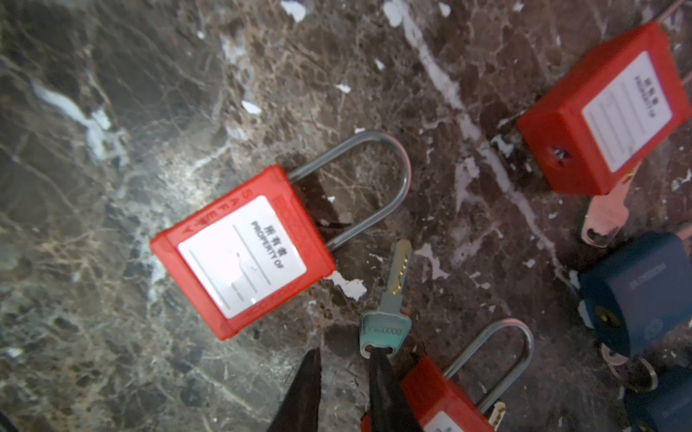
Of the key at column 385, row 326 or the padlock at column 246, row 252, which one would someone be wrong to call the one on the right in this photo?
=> the padlock
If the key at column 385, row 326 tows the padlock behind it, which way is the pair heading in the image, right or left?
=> right
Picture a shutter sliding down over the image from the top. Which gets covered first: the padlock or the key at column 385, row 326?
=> the padlock
